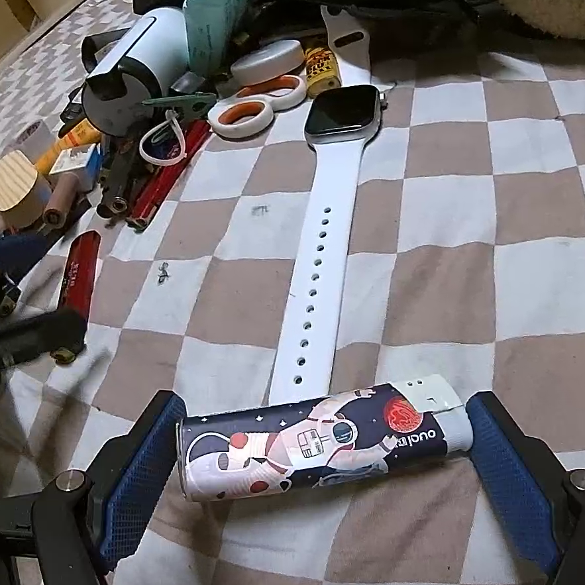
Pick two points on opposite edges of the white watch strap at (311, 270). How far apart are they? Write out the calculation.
True size ≈ 2.0 cm
Edges: (293, 268), (344, 276)
Size in the image = √((344 − 293)² + (276 − 268)²) = 52 px
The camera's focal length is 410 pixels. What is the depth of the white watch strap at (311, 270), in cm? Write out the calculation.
Distance from the camera = focal length × true size ÷ size in the image = 410 × 2.0 ÷ 52 = 15.8 cm
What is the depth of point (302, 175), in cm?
18.7
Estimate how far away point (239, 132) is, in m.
0.214
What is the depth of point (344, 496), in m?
0.108
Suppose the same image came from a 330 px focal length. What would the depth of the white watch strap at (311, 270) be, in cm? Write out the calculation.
Distance from the camera = focal length × true size ÷ size in the image = 330 × 2.0 ÷ 52 = 12.7 cm
